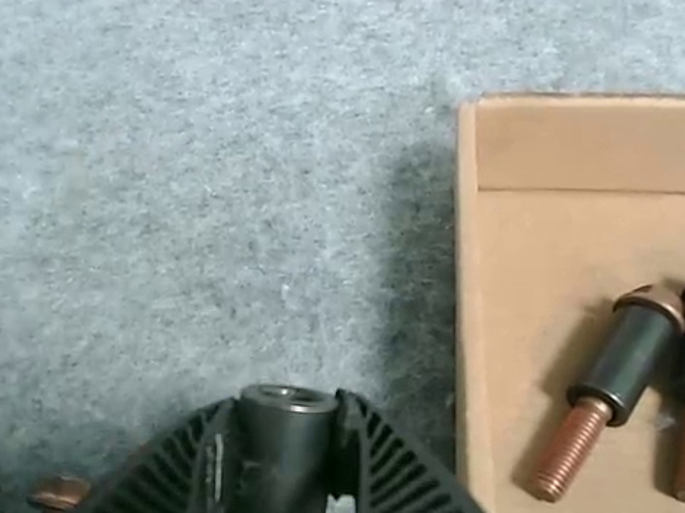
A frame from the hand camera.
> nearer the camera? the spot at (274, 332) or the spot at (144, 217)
spot at (274, 332)
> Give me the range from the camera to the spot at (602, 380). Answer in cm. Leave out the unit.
18.2
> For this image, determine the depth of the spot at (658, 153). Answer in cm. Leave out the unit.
23.3
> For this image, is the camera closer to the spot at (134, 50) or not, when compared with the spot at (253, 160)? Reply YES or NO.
NO
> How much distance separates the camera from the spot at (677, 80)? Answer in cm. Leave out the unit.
29.0
